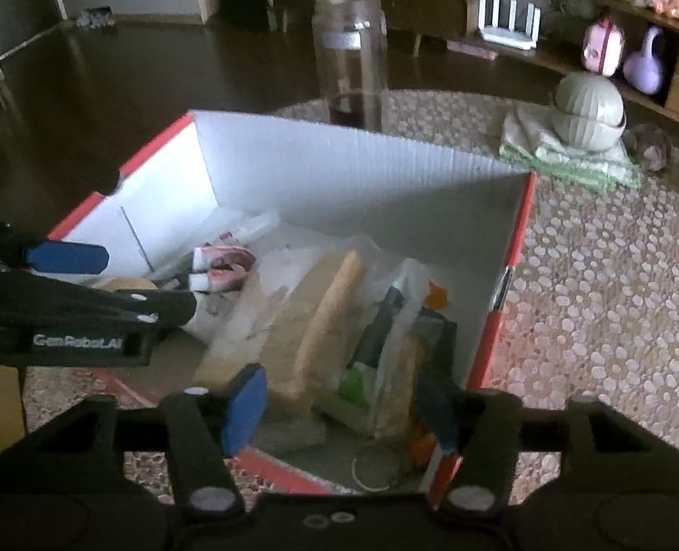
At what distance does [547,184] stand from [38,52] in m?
4.77

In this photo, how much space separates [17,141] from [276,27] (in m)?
1.61

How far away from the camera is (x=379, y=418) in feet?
0.69

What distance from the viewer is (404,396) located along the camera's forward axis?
214mm

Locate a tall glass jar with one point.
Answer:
(350,51)

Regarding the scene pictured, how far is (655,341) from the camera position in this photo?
0.917 ft

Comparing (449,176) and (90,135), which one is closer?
(449,176)

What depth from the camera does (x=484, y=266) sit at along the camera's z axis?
12.57 inches

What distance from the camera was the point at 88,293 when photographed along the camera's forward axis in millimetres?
146

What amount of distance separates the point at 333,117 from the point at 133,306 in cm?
31.4

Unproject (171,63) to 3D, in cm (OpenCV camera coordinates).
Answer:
(-97.0, -121.6, 218.6)

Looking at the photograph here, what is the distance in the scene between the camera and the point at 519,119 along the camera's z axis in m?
0.48

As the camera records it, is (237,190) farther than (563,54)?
No

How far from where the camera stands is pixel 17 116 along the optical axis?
2140 mm

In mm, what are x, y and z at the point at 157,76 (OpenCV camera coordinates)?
(-997, -1087, 2083)

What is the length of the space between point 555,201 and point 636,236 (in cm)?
9.1

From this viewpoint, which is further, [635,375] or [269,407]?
[635,375]

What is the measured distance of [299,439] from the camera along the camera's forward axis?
0.725 ft

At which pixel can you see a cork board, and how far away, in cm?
[318, 321], 23.5 cm
